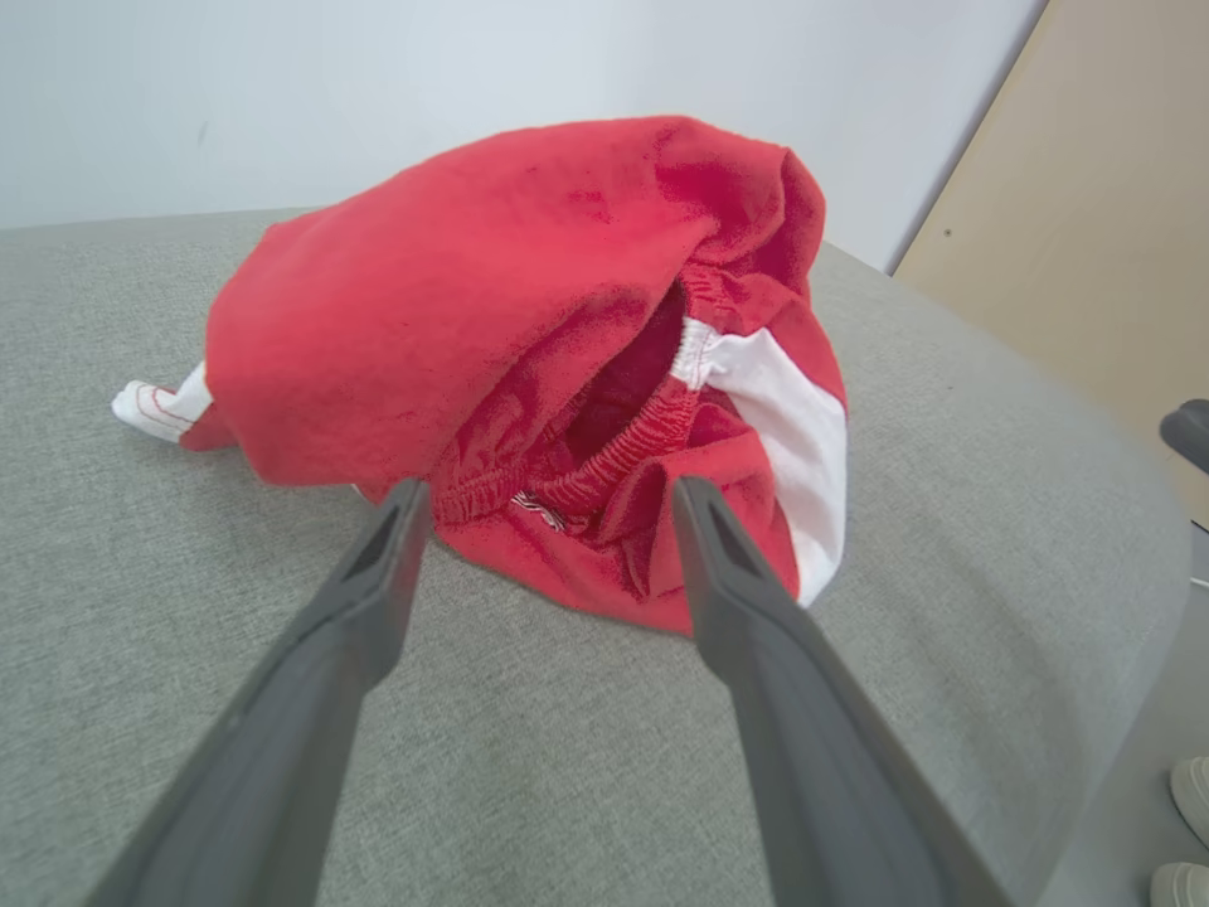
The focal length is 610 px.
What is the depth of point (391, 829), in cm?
14.7
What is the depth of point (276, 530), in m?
0.190
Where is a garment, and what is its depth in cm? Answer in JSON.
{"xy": [515, 340], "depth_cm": 14.6}
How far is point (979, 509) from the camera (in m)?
0.307
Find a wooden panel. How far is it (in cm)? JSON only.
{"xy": [1157, 227], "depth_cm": 90.0}
